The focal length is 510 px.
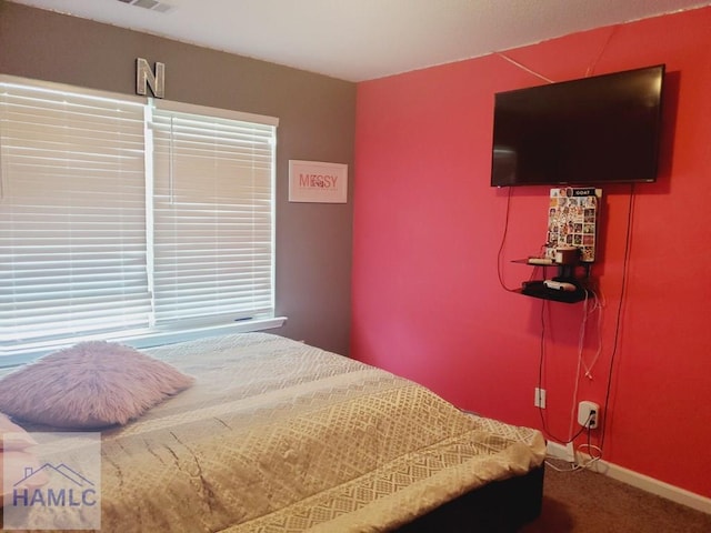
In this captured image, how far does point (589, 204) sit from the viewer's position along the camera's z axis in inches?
103

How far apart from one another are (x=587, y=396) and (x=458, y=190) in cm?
145

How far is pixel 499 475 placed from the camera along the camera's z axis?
6.33 ft

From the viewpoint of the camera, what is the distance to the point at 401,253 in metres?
3.72

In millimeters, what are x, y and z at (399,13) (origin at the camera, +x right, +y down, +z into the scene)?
(217, -1252, 2547)

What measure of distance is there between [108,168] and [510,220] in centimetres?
234

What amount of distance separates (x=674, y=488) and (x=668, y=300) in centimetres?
92

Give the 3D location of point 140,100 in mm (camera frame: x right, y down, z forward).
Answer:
(-1227, -948, 2936)

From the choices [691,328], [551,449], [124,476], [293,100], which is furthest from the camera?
[293,100]

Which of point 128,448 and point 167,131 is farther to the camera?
point 167,131

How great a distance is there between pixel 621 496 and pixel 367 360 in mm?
1987

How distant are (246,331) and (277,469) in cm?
193

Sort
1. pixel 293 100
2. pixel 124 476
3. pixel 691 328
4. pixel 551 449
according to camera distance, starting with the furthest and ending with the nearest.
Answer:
1. pixel 293 100
2. pixel 551 449
3. pixel 691 328
4. pixel 124 476

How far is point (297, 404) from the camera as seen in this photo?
76.0 inches

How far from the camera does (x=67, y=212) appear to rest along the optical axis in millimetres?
2766

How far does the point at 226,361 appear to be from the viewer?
2463 mm

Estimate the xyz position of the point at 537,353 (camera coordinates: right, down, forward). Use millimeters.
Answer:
(1059, 508, 2996)

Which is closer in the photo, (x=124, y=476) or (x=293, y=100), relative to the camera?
(x=124, y=476)

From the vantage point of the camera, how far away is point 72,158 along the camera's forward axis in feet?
9.05

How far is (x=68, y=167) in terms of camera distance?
2750 millimetres

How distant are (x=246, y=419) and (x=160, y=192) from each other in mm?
1796

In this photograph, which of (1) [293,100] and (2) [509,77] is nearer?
(2) [509,77]

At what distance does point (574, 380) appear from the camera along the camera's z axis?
2.83m
